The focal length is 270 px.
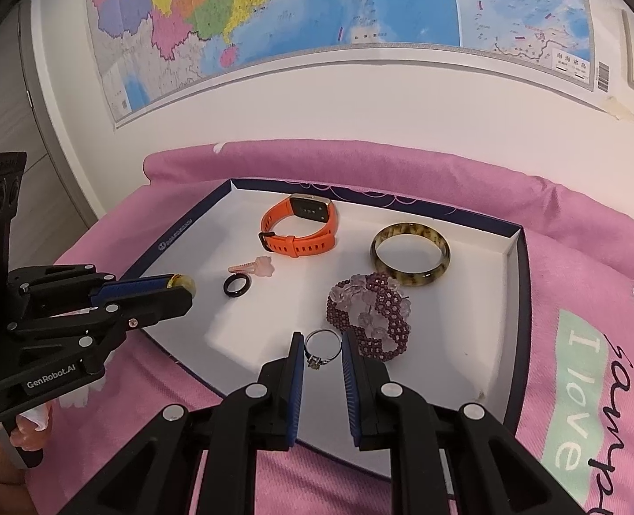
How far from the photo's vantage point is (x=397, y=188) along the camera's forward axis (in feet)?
0.88

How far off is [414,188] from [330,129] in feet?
0.39

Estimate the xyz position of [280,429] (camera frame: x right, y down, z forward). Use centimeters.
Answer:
(-1.0, 4.8, 6.4)

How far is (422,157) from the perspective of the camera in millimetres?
244

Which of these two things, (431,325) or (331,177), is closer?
(431,325)

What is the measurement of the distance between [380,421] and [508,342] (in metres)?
0.12

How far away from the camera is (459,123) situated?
0.21m

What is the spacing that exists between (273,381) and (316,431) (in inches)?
2.50

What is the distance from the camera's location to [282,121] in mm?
312

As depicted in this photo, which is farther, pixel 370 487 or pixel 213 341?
pixel 213 341

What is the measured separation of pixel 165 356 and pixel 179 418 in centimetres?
13.4

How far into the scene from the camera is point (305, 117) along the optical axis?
0.29 m

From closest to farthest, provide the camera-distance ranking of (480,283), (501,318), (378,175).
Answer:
(501,318), (480,283), (378,175)

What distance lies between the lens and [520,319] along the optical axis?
0.12m

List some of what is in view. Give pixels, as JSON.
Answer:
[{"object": "silver ring", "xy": [319, 347]}]

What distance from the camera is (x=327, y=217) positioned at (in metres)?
0.23

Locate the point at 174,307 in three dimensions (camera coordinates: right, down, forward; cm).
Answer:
(-8.1, 2.7, 13.7)

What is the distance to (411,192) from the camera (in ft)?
0.86
